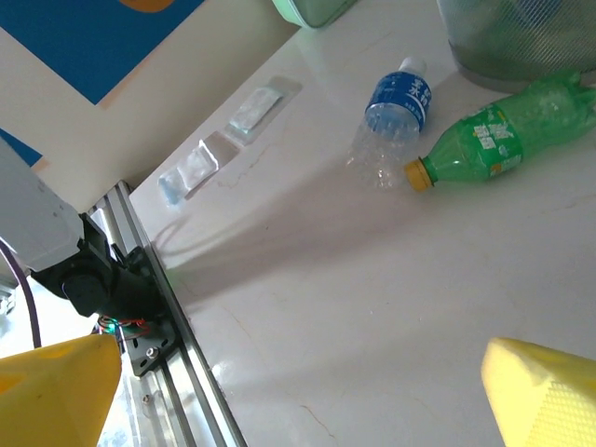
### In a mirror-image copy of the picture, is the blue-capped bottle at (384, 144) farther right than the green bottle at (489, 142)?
yes

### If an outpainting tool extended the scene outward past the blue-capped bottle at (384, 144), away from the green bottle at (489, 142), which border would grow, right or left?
left

